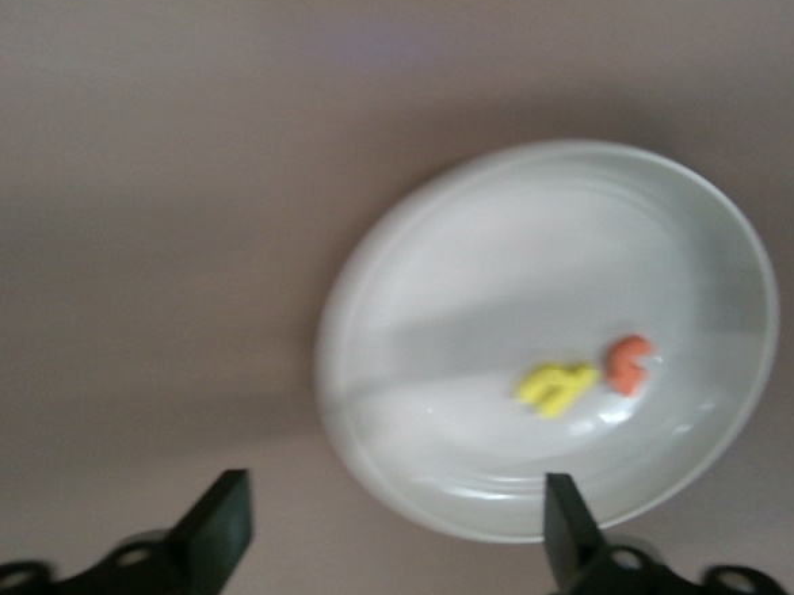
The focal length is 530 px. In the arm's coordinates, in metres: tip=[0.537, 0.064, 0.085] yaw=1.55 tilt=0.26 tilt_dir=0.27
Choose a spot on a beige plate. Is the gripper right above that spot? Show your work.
Beige plate: at (407, 323)
Going straight down, the gripper lands at: (397, 359)
Error right in the picture ≈ 0.006 m
Error up in the picture ≈ 0.018 m
Picture right, in the arm's axes = (cos(yaw), sin(yaw)) = (cos(1.55), sin(1.55)) = (0.021, 1.000)
Picture up, in the arm's axes = (-sin(yaw), cos(yaw)) = (-1.000, 0.021)
Move = error right * picture right + error up * picture up = 0.006 * (0.021, 1.000) + 0.018 * (-1.000, 0.021) = (-0.018, 0.006) m
New position = tip + move = (0.537, 0.064) + (-0.018, 0.006) = (0.519, 0.070) m
Distance to move = sqrt((-0.018)^2 + 0.006^2) = 0.019 m
Lined up (within 0.02 m)? 0.019 < 0.02, so yes
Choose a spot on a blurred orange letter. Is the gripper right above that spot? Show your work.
Blurred orange letter: at (628, 363)
Going straight down, the gripper lands at: (397, 359)
Error right in the picture ≈ 0.109 m
Error up in the picture ≈ -0.006 m
Picture right, in the arm's axes = (cos(yaw), sin(yaw)) = (cos(1.55), sin(1.55)) = (0.021, 1.000)
Picture up, in the arm's axes = (-sin(yaw), cos(yaw)) = (-1.000, 0.021)
Move = error right * picture right + error up * picture up = 0.109 * (0.021, 1.000) + (-0.006) * (-1.000, 0.021) = (0.008, 0.109) m
New position = tip + move = (0.537, 0.064) + (0.008, 0.109) = (0.545, 0.173) m
Distance to move = sqrt(0.008^2 + 0.109^2) = 0.109 m
Lined up (within 0.02 m)? 0.109 >= 0.02, so no
